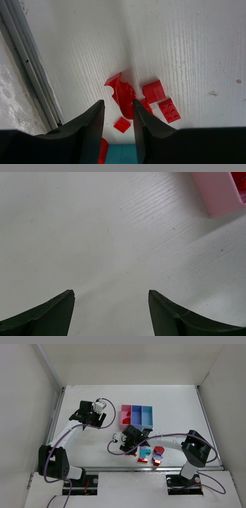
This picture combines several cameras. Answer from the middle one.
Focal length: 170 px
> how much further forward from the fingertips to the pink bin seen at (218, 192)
10.2 cm
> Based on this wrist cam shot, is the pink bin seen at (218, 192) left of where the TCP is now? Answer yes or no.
no
